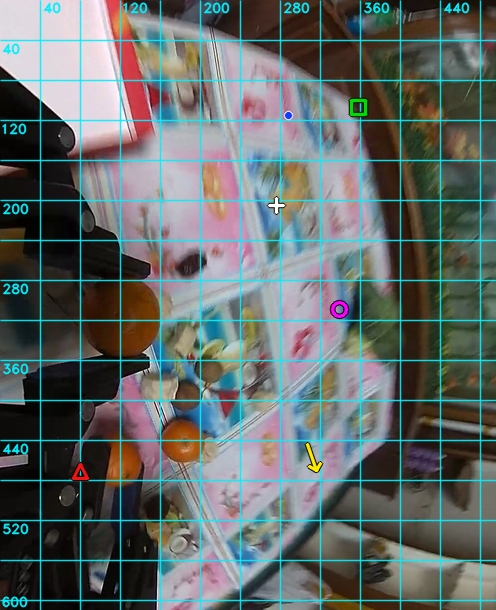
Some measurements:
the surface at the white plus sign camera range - 30.4 centimetres
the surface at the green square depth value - 93.7 centimetres
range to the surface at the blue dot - 32.3 centimetres
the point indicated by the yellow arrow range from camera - 40.7 centimetres
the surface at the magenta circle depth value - 41.7 centimetres
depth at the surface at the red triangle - 12.4 centimetres
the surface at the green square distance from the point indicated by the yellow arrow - 126.4 centimetres
